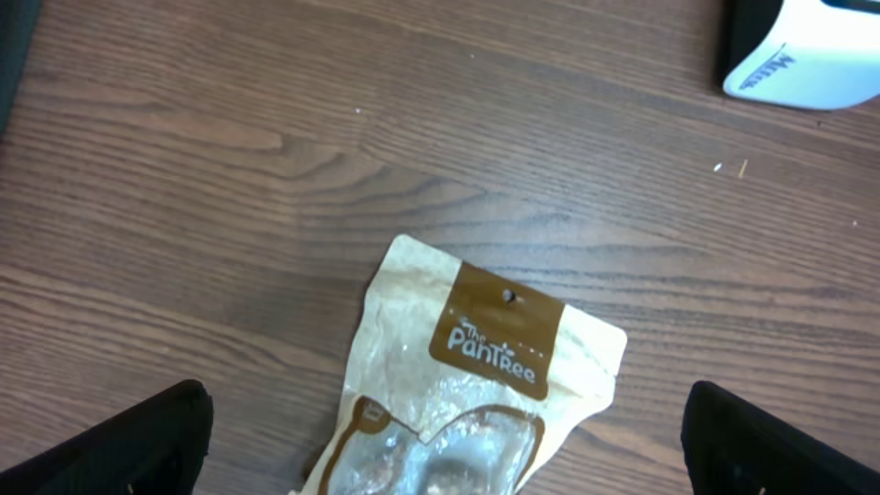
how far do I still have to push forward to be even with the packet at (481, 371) about 13.6 centimeters
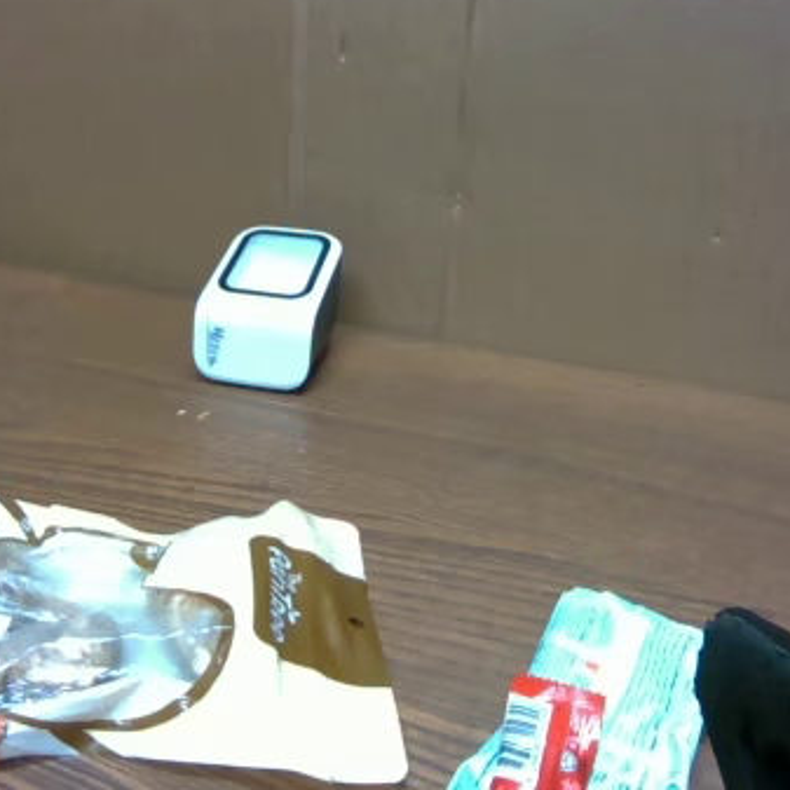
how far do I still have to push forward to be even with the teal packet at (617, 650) about 15.8 centimeters
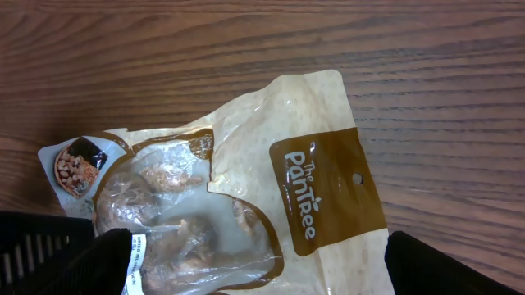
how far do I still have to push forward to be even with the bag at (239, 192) about 6.8 centimeters
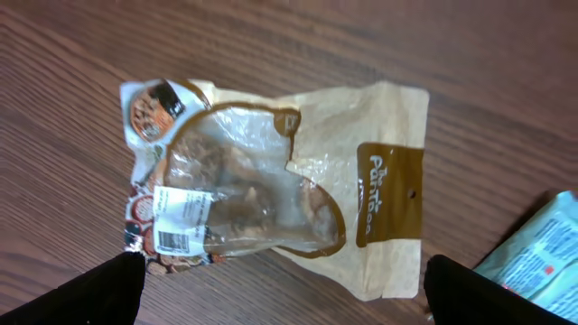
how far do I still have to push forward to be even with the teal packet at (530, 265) about 8.0 centimeters
